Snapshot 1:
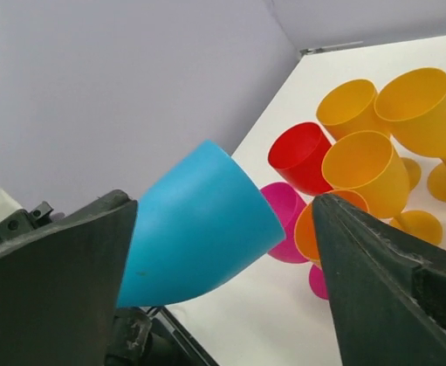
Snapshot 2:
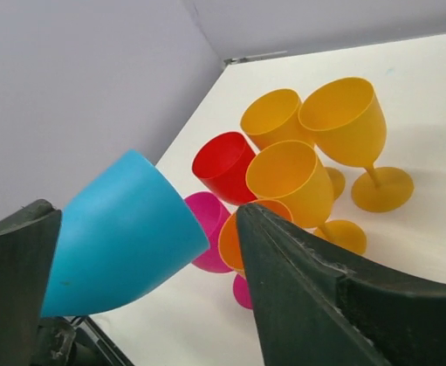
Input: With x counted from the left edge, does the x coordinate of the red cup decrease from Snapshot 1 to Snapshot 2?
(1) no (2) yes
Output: 2
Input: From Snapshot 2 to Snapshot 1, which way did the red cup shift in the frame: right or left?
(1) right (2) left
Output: 1
